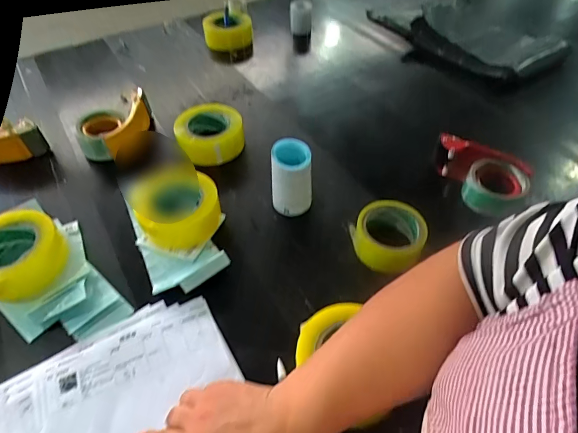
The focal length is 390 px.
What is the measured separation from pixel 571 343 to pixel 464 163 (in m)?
0.539

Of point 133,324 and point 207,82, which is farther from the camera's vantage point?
point 207,82

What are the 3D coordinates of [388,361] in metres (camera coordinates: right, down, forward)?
(0.085, 0.125, 0.337)

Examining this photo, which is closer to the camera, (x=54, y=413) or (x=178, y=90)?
(x=54, y=413)

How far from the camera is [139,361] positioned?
0.479m

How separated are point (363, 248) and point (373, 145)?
542 mm

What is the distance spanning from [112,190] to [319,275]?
416 millimetres

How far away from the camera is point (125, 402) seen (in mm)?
449

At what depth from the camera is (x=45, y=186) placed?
0.683 metres

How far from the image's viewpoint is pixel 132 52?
42.01 inches

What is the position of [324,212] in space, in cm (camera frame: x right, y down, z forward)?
(6.0, -0.7, 66.4)

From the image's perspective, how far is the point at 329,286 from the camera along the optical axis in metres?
0.566

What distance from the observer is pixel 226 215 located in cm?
64.5

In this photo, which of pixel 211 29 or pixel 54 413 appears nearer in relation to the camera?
pixel 54 413

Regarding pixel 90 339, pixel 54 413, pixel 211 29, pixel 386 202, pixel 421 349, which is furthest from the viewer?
pixel 211 29

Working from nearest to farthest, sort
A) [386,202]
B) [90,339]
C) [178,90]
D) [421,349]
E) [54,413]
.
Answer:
[421,349]
[54,413]
[90,339]
[386,202]
[178,90]

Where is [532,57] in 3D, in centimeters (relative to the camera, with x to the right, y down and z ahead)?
(55.2, -36.0, 88.6)

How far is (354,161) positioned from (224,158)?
0.436 meters

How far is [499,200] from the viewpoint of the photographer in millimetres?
613

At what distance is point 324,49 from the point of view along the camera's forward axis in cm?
108.5

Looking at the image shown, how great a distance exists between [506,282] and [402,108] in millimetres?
780

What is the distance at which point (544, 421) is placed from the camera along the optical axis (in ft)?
0.610

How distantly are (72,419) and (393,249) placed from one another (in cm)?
43.9
